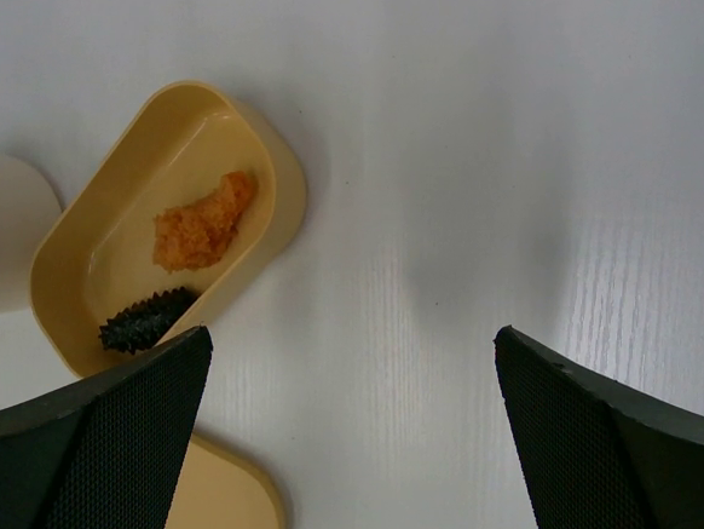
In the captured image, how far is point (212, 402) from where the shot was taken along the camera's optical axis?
0.998ft

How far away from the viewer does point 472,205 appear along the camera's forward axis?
0.790 ft

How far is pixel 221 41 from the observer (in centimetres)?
28.6

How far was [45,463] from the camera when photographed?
2.78 inches

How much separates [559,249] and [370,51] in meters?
0.14

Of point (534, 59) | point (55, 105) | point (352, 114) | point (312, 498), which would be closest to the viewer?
point (534, 59)

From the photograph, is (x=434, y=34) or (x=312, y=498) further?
(x=312, y=498)

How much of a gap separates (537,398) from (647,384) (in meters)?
0.14

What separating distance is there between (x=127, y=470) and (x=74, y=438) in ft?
0.07

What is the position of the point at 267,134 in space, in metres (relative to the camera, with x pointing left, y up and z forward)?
(0.043, 0.066, 0.245)

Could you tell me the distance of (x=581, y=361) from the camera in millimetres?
227

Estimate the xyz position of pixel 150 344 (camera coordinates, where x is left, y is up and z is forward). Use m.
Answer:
(0.124, -0.049, 0.292)

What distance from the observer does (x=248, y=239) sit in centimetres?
27.9

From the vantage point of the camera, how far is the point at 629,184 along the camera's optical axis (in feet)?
0.71

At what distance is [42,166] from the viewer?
343 millimetres

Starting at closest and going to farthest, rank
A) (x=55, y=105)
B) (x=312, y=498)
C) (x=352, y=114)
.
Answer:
(x=352, y=114)
(x=312, y=498)
(x=55, y=105)

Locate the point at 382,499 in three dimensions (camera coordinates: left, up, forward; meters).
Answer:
(-0.018, -0.134, 0.268)

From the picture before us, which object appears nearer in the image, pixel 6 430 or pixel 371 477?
pixel 6 430

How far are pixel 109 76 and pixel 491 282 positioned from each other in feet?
0.92

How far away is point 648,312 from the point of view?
8.50 inches

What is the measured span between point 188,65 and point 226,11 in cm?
4.0

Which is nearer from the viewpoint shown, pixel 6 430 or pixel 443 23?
pixel 6 430

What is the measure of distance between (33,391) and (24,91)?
22.3 cm
